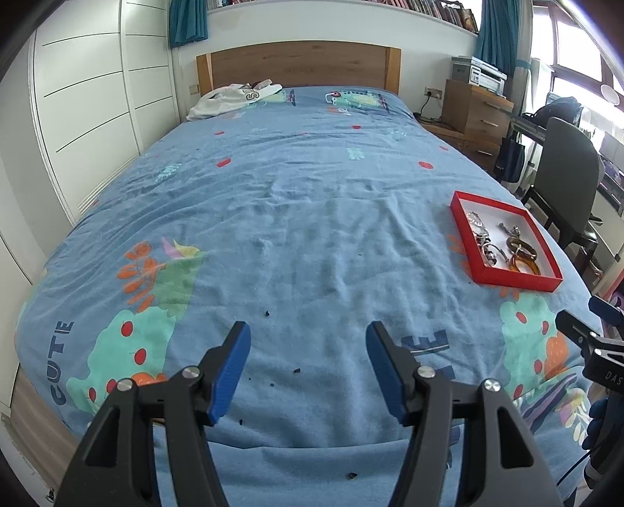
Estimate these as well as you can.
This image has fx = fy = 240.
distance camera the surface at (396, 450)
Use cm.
Approximately 16.4 cm.
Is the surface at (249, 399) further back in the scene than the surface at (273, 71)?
No.
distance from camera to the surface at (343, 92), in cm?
Approximately 120.7 cm.
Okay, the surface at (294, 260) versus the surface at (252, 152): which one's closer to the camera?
The surface at (294, 260).
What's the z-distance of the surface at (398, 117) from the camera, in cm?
Approximately 110.8 cm.
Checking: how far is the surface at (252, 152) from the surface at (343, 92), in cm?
Approximately 103.9 cm.
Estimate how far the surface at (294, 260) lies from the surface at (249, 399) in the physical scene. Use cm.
Approximately 18.8 cm.
